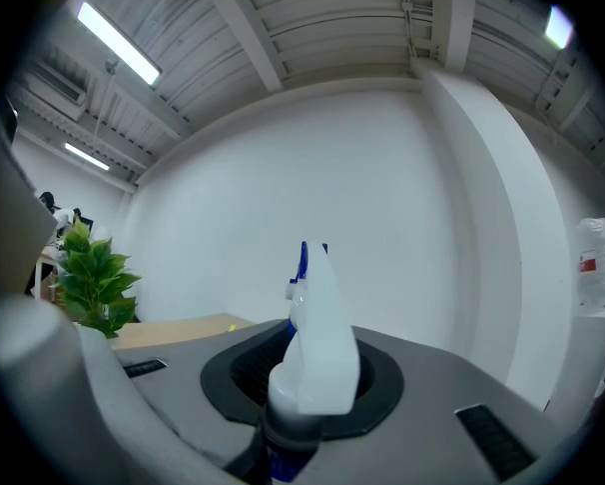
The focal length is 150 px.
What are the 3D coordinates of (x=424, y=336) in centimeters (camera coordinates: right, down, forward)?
(51.2, 40.0, 46.5)

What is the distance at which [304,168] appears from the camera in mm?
853

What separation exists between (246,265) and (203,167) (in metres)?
1.241

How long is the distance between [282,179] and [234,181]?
0.446 m

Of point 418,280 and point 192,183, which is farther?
point 192,183

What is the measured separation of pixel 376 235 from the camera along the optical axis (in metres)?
0.639

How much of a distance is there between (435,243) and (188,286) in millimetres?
1677

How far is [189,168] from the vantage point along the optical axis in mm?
1477

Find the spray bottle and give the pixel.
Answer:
(315, 348)

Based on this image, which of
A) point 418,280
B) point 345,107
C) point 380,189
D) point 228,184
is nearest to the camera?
point 418,280

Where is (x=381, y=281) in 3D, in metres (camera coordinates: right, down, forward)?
(0.342, 0.170, 0.594)

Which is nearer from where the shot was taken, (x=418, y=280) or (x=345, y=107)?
(x=418, y=280)

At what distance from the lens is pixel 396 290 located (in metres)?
0.561

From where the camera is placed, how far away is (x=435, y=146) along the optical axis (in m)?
0.574

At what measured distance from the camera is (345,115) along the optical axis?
82.5cm

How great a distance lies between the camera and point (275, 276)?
79.8 centimetres

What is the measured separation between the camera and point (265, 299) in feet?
2.607

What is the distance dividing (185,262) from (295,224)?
1081 mm
